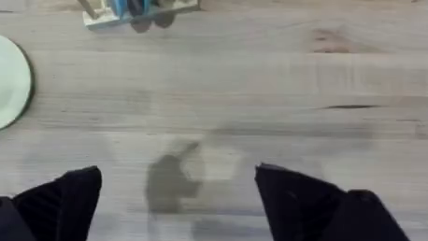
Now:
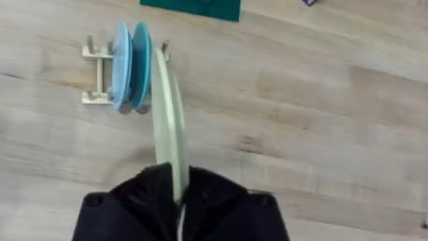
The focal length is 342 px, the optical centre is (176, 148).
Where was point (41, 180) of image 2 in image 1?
[55, 133]
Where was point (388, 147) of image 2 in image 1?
out of view
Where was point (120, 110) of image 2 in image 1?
[135, 28]
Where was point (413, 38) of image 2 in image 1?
out of view
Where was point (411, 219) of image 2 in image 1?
out of view
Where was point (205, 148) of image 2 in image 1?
[259, 57]
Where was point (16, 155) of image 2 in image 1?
[22, 107]
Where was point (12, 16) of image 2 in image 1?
out of view
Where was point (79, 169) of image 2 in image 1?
[97, 112]
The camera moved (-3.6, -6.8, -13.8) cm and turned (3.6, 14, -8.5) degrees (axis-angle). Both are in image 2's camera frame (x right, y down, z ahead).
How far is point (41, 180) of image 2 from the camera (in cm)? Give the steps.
Same point in image 1: (55, 133)
Lens distortion: small
Without the rotation = (55, 133) rotated by (-3.6, -14, 8.5) degrees = (-47, 127)
Parallax in x = -47 - 41 = -88 px
Pixels from centre = -47 - 176 = -223 px
Depth = (focal length * move right - pixels from centre * move ahead) / parallax = (342 * (-3.6) - (-223) * (-13.8)) / (-88) = (-1231.2 - 3077.4) / (-88) = -4308.6 / (-88) = 49.0 cm
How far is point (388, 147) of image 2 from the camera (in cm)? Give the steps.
Same point in image 1: out of view, so can't triangulate
Depth by eye ~ 59.0 cm
